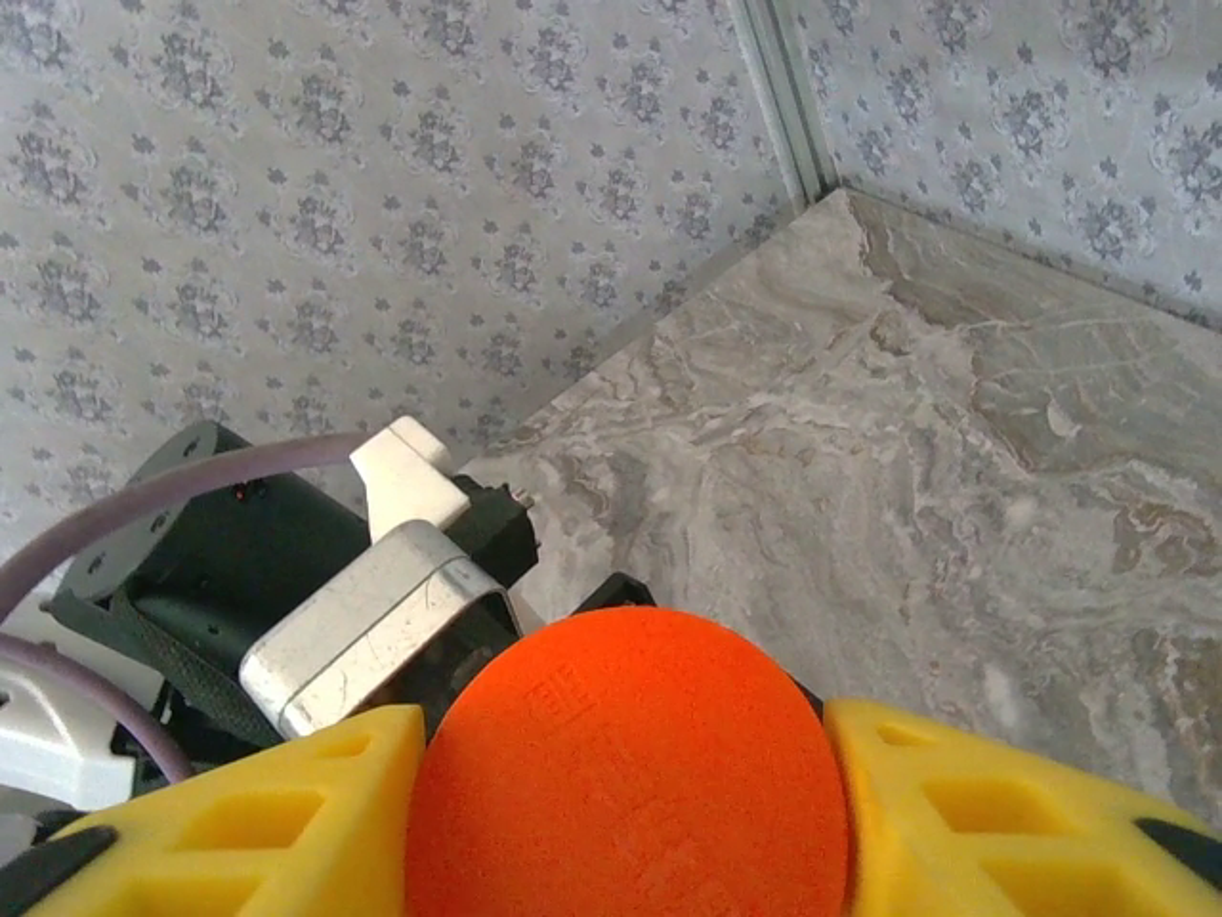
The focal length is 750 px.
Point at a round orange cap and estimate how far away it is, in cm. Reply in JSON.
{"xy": [627, 755], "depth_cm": 7.7}
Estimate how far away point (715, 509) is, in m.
0.528
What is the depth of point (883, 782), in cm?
7.0
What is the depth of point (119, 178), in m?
0.525
